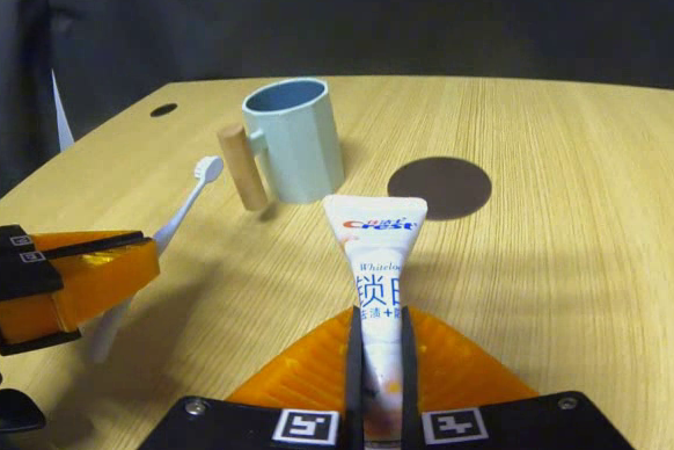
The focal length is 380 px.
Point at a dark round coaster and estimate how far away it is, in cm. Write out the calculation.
Pixel: (446, 180)
Edge pixels: (387, 188), (491, 188)
Size in the image = 491 - 387 = 104 px
Physical size: about 10.1 cm
Distance from the camera = focal length * physical size / size in the image = 380 * 10.1 / 104 = 36.9 cm
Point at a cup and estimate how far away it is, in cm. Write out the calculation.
Pixel: (286, 131)
Edge pixels: (223, 156), (337, 133)
Size in the image = sqrt((337 - 223)^2 + (156 - 133)^2) = 116 px
Physical size: about 10.1 cm
Distance from the camera = focal length * physical size / size in the image = 380 * 10.1 / 116 = 33.1 cm
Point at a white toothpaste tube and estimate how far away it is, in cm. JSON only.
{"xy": [374, 220], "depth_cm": 17.2}
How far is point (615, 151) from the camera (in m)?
0.37
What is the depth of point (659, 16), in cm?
37.6
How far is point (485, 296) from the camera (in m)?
0.25
